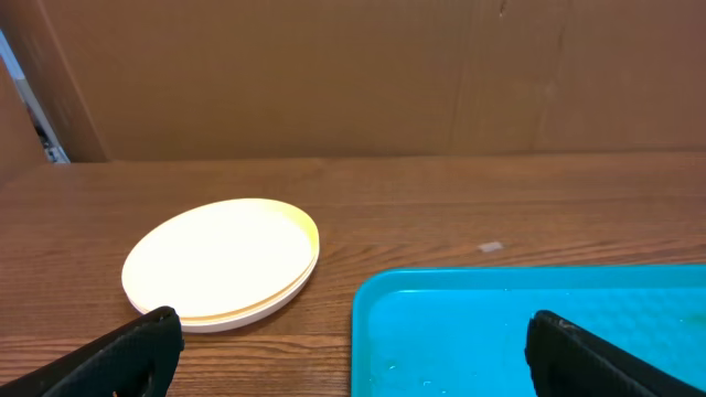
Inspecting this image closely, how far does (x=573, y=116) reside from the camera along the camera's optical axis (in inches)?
23.28

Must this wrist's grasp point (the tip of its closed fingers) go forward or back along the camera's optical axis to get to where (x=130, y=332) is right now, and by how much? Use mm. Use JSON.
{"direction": "back", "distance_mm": 19}

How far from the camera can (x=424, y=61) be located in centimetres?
54.2

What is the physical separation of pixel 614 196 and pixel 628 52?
0.233m

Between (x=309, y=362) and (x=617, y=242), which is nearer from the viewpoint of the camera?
(x=309, y=362)

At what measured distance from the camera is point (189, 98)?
1.917ft

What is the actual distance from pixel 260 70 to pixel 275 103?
5.5 cm

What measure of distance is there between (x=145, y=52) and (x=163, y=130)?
128mm

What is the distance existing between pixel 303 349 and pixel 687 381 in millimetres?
283

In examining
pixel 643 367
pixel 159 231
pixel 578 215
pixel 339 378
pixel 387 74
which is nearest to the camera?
pixel 643 367

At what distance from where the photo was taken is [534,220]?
0.443m

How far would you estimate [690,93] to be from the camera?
22.56 inches

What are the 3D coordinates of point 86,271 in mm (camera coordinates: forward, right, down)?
(373, -283, 76)

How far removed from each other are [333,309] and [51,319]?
0.253 m

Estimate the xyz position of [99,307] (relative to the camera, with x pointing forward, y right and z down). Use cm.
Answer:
(33.0, -23.7, 10.0)

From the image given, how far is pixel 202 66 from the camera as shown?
55.6cm

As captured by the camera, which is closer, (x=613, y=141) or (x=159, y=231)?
(x=159, y=231)

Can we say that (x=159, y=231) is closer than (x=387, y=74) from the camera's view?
Yes

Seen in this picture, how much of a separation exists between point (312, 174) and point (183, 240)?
0.229m

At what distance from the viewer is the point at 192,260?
372 millimetres

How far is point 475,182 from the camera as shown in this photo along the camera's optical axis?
0.529 m

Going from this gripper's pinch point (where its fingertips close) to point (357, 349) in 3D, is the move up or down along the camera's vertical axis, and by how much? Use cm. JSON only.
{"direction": "down", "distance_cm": 8.0}

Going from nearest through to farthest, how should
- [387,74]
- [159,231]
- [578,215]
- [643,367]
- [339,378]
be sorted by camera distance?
[643,367] < [339,378] < [159,231] < [578,215] < [387,74]

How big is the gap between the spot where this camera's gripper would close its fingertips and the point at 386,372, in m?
0.198

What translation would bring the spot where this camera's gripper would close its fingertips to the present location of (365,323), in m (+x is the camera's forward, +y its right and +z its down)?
(0.208, 0.010, 0.071)

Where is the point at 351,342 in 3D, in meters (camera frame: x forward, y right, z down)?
(0.294, -0.003, 0.117)

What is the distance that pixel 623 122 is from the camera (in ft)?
1.964
